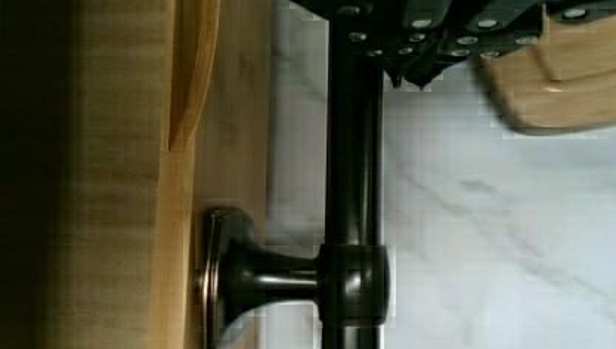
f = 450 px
What's the z-distance of the surface at (281, 53) from the camera, in inches? Number only.
Answer:
10
How far away from the viewer does the surface at (309, 110) sit, in inches? Number only.
Answer:
10
The surface at (412, 309) to the surface at (469, 178), how far, in inches? Number only.
Answer:
3
Find the distance between the surface at (412, 309) and the camera. (Unit: inches) Number only.
Answer:
9
I want to know how far the surface at (473, 101) is from the camera. (Unit: inches) Number only.
Answer:
9
how far the surface at (406, 293) from the surface at (281, 53)
(Unit: inches) Number only.
Answer:
6
Along the viewing direction, how far away is the surface at (406, 293), in inches? Number only.
Answer:
9
